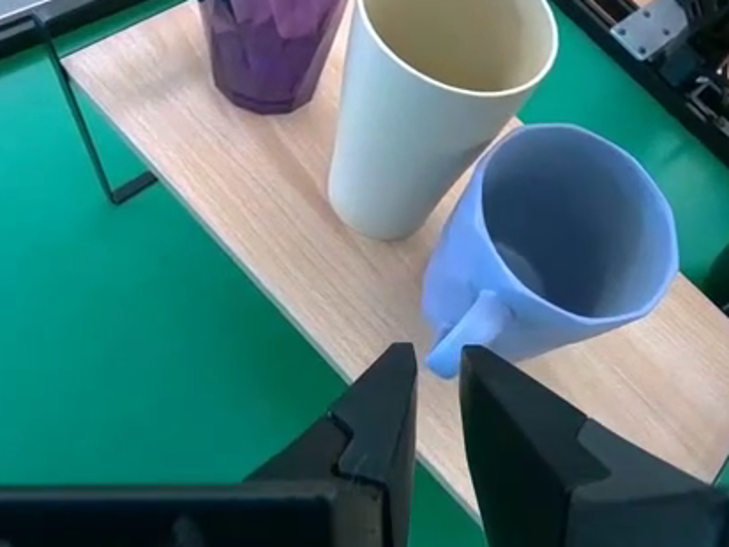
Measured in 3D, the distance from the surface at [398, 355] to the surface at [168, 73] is 27.9 cm.
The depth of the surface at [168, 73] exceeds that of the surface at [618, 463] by 25.9 cm.
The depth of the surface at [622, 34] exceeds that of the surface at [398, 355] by 52.2 cm.
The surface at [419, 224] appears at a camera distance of 30.1 cm.
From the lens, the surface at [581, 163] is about 24.4 cm away.
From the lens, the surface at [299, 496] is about 3.5 cm away.
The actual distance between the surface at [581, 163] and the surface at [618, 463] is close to 20.7 cm.
